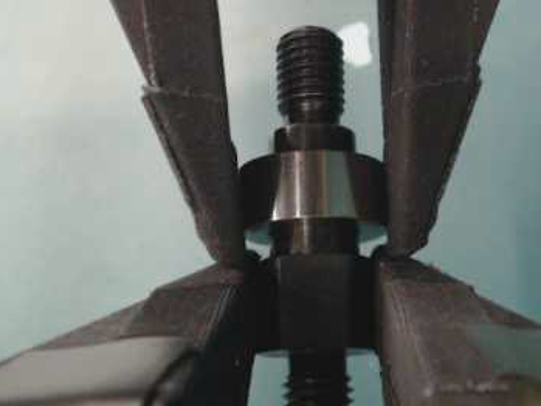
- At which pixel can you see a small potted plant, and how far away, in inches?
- I don't see a small potted plant.
- I need to know: is point (242, 53) nearer the camera than point (275, 394) is? (yes/no)
- no
- What distance separates the washer at pixel (368, 196) from point (45, 78) in inches? No need to be exact. Tell me briefly.
- Straight-line distance, the washer at pixel (368, 196) to point (45, 78): 5 in.
- Which is nearer to us in this shot, point (48, 10) or point (179, 96)? Use a full sentence.
- Measured from the camera, the closer of point (48, 10) and point (179, 96) is point (179, 96).
